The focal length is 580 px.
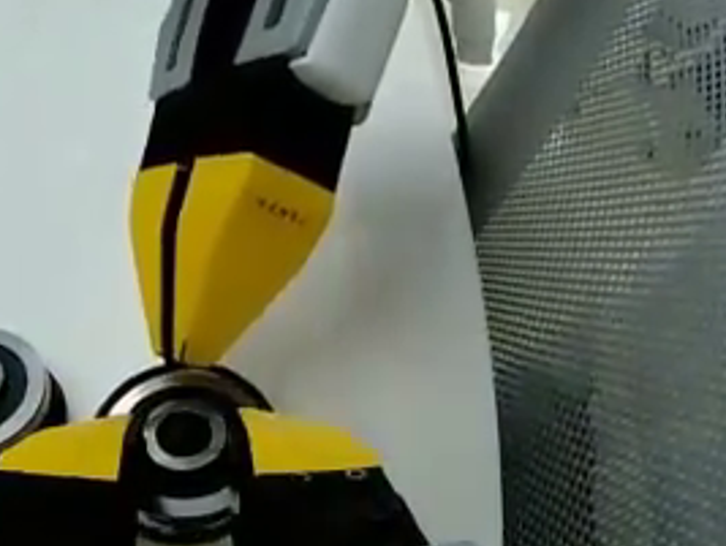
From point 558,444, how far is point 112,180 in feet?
0.646

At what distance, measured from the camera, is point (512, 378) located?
204 mm

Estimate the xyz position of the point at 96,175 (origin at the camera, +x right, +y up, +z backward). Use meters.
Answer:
(-0.110, 0.039, -0.218)

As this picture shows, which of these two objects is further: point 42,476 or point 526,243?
point 526,243

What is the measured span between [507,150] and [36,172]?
208mm

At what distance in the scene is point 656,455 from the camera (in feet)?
0.481

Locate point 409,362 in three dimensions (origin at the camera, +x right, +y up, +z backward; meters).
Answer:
(0.015, -0.027, -0.175)

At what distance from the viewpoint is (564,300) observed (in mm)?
199

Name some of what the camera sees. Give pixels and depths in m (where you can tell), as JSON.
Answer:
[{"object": "thin black rubber ring", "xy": [142, 376]}, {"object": "held wheel", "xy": [186, 468], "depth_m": 0.120}]

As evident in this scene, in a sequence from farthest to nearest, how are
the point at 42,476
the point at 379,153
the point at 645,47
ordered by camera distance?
the point at 379,153 > the point at 645,47 > the point at 42,476

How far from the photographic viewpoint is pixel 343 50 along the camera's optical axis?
0.113 m

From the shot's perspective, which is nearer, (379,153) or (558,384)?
(558,384)

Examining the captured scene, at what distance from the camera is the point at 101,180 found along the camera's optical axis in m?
0.217

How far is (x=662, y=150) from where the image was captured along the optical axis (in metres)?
0.177

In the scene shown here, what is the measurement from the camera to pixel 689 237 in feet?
0.527

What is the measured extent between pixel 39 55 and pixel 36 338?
0.236 metres

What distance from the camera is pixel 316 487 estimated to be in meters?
0.090

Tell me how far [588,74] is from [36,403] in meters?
0.224
